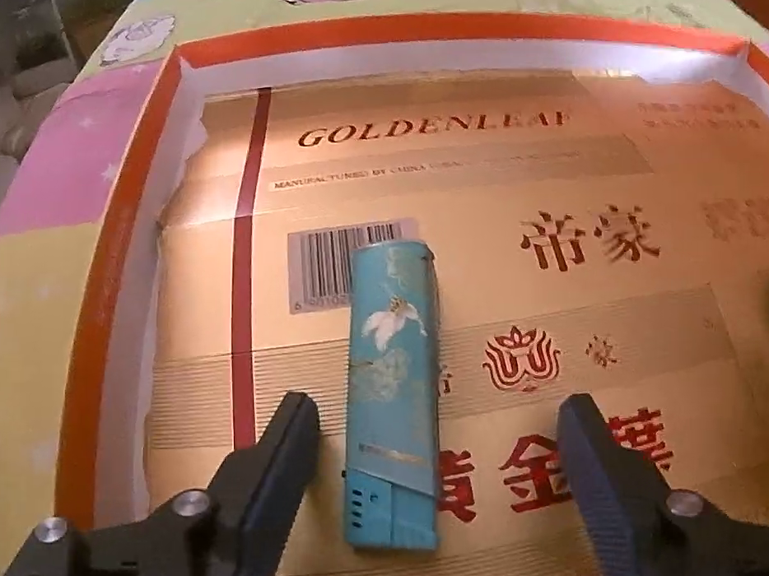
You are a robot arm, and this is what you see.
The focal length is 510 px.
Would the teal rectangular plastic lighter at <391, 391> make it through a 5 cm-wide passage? Yes
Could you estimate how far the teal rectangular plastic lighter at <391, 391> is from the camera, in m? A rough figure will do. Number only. 0.12
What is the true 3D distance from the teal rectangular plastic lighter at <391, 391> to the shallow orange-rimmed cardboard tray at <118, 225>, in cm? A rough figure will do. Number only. 10
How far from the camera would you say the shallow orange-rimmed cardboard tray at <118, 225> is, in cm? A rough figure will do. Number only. 13
